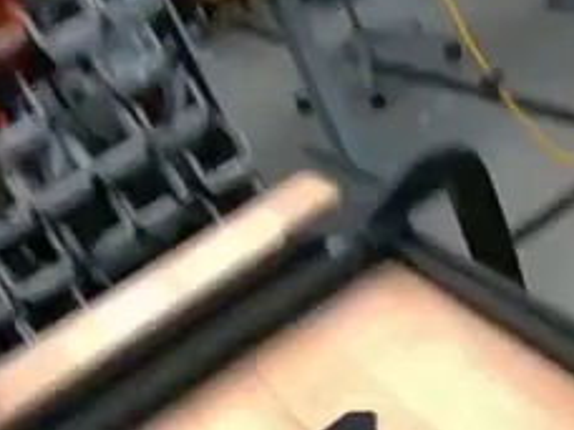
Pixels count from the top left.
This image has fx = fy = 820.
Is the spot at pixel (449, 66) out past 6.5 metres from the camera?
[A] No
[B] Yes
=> A
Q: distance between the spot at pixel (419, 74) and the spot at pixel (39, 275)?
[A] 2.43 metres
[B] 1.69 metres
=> B
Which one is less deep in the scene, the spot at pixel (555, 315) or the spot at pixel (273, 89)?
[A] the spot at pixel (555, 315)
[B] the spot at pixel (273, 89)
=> A
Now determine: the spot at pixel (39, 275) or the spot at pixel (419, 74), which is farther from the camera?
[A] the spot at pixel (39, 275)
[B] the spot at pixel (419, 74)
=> B
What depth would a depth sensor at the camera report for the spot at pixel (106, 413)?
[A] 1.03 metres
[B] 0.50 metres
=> B
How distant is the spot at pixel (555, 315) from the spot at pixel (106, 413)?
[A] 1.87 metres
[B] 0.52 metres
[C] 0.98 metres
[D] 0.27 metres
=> D
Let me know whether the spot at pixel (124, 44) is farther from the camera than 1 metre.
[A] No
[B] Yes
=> B
